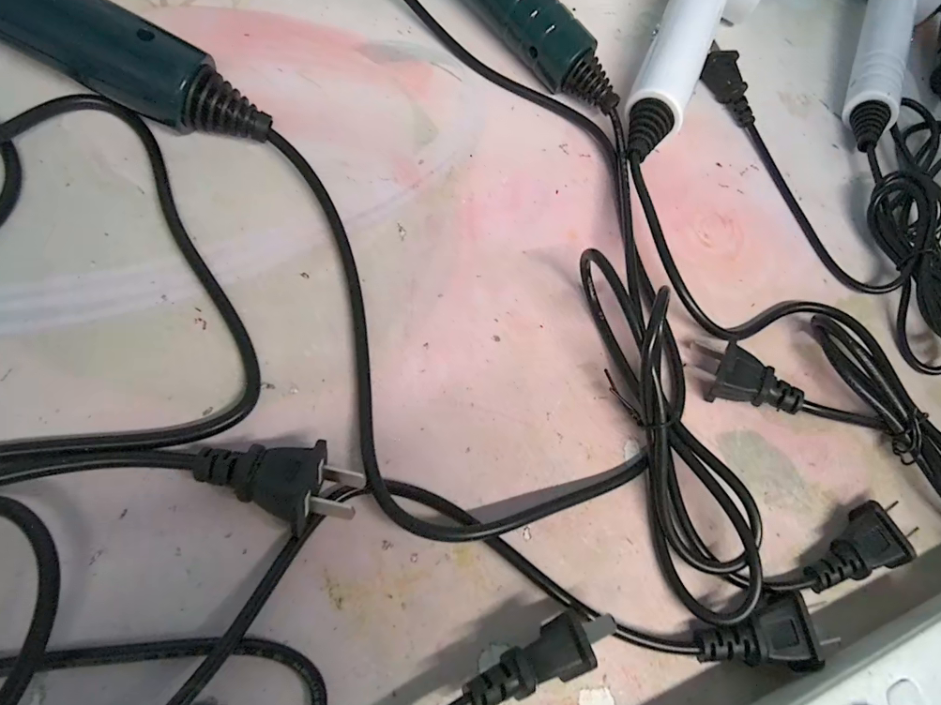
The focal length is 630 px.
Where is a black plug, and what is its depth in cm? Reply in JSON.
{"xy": [557, 655], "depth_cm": 19.6}
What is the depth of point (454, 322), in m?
0.26
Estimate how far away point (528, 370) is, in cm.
26.3
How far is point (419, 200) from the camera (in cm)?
28.3
